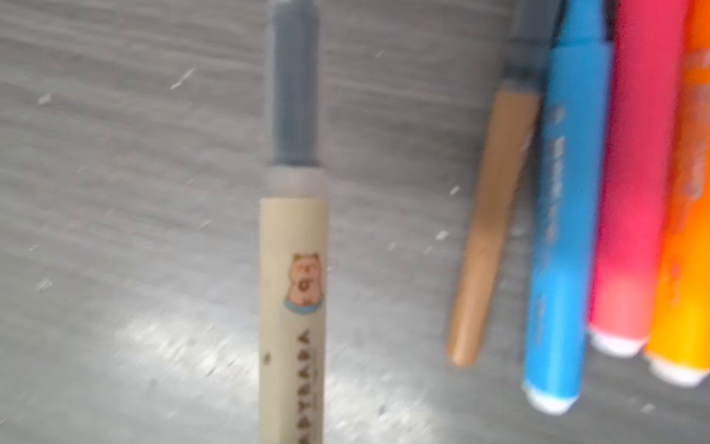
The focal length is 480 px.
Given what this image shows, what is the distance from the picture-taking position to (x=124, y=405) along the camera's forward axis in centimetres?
19.1

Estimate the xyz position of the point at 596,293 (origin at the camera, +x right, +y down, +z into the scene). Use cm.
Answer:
(6.5, 1.8, 14.3)

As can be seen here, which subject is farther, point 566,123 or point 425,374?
point 425,374

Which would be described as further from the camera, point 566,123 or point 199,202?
point 199,202

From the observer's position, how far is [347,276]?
165mm

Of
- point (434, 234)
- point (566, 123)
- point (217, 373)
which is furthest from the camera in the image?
point (217, 373)

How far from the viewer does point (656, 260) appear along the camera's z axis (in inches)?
5.42

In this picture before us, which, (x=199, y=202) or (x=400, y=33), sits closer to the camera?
(x=400, y=33)

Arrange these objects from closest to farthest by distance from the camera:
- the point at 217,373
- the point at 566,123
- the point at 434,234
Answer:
the point at 566,123, the point at 434,234, the point at 217,373

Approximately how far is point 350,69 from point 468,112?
38 millimetres

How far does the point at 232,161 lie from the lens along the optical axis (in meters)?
0.163

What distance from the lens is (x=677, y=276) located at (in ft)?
0.451

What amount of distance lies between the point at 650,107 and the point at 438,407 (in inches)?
4.15

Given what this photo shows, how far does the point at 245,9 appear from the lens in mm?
152

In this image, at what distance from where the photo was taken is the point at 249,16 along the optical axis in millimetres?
152

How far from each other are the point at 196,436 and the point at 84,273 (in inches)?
2.98

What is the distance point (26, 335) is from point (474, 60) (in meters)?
0.203

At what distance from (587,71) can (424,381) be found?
0.333 feet

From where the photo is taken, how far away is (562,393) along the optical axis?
0.147 metres

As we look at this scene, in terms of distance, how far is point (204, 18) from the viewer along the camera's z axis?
15.4 centimetres

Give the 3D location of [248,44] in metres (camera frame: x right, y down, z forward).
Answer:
(-0.036, -0.055, 0.154)

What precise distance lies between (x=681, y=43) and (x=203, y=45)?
0.135m

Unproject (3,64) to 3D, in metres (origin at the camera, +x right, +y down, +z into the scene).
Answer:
(-0.136, -0.057, 0.168)
